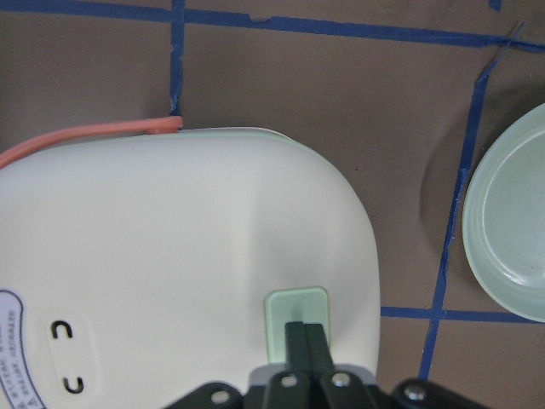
Along the camera's viewing axis, the spot at pixel (521, 277) is 0.348 m out.
The camera is separated from the spot at pixel (438, 348) by 0.377 m.
The Euclidean distance from the spot at pixel (438, 348) to the spot at pixel (272, 161) measures 0.311 m.
A string stretched from the spot at pixel (204, 287) to the spot at pixel (47, 292) would measure 0.062 m.
The photo places the spot at pixel (47, 292) at a depth of 0.154 m.
The spot at pixel (451, 78) appears at a camera distance of 0.318 m.
